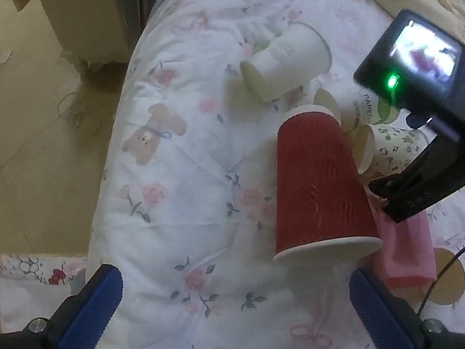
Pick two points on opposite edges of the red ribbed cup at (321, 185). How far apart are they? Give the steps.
Actual size ~ 6.8 cm
Edges: (277, 185), (363, 186)
Apparent size = sqrt((363 - 277)**2 + (186 - 185)**2) = 86 px
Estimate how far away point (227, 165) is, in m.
0.250
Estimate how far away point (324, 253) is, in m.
0.185
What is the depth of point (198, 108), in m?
0.254
